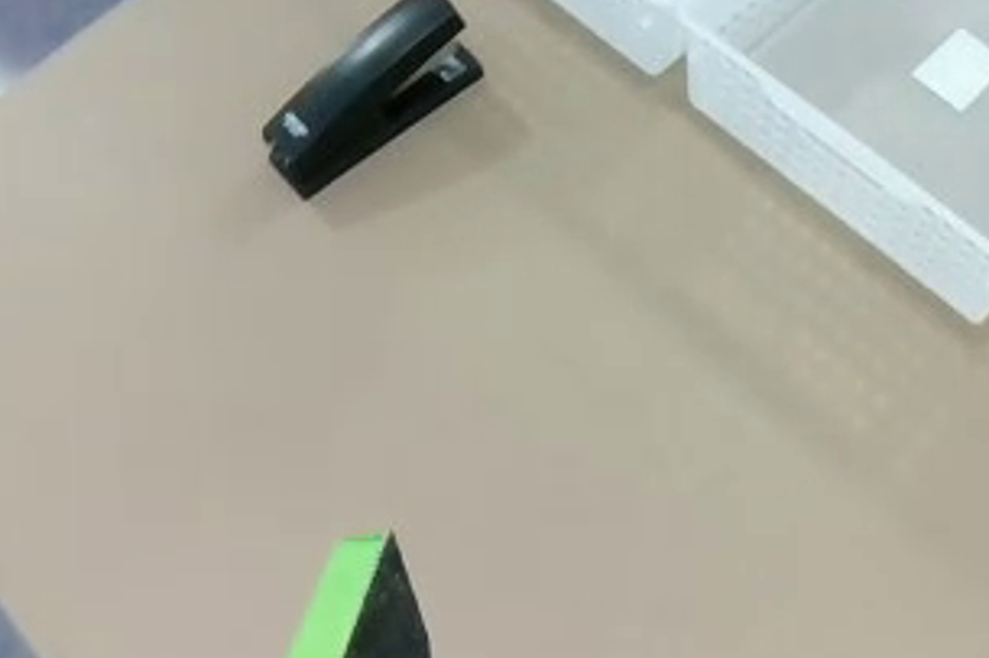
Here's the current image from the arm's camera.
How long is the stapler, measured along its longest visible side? It's 11.6 centimeters long.
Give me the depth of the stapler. I'd say 56.2 centimeters.
